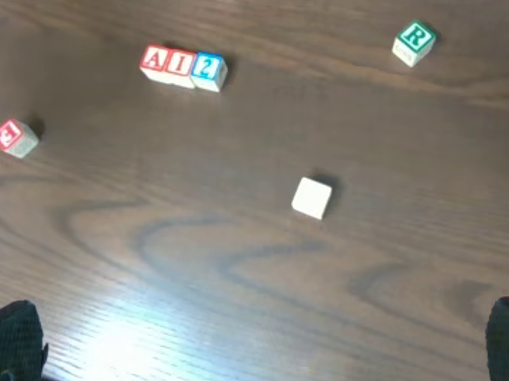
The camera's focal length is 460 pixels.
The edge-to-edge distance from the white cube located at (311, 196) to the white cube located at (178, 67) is 168 mm.
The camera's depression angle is 75 deg.
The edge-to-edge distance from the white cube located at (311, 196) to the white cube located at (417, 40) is 162 mm.
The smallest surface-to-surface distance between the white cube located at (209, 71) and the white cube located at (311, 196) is 141 mm.
